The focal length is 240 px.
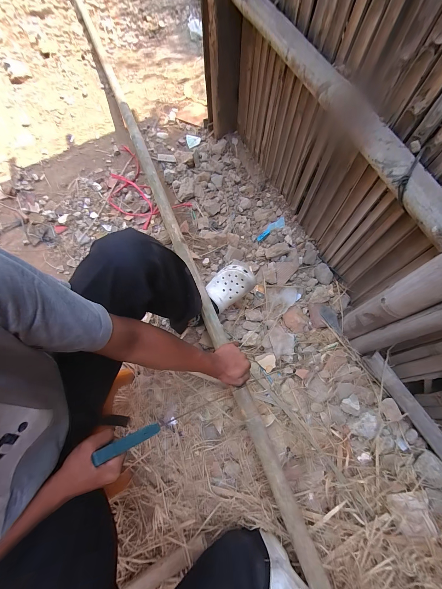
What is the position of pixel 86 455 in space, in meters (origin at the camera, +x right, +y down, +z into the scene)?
(-0.205, 0.245, 0.345)

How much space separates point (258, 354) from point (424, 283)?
0.45m

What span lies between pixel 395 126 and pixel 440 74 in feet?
0.28

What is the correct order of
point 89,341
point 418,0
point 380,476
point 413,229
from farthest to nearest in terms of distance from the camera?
point 380,476 > point 413,229 > point 418,0 > point 89,341

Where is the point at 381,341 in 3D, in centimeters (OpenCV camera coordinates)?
(42.6, 12.8, 63.5)

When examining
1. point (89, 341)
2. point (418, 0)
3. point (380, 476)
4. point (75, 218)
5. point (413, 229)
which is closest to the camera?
point (89, 341)

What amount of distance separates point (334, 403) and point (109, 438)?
60.2cm

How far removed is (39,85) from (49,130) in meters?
0.24

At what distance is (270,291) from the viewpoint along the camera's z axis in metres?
0.81

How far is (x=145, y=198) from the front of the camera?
0.95 m

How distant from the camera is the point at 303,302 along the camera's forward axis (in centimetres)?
79.1

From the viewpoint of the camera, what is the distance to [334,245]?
765mm

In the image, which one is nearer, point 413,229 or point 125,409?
point 413,229

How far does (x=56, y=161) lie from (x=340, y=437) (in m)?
1.44

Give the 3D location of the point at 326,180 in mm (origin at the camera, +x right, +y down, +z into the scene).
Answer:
(304, -327, 715)

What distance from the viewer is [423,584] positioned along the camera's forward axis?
1.594 feet

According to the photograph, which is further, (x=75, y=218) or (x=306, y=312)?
(x=75, y=218)

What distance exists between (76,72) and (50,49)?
22.7 centimetres

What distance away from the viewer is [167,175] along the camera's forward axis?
0.98 metres

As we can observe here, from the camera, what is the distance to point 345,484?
584 millimetres

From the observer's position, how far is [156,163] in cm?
101.4

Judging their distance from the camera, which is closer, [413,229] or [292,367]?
[413,229]

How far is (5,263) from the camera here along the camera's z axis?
0.722 ft
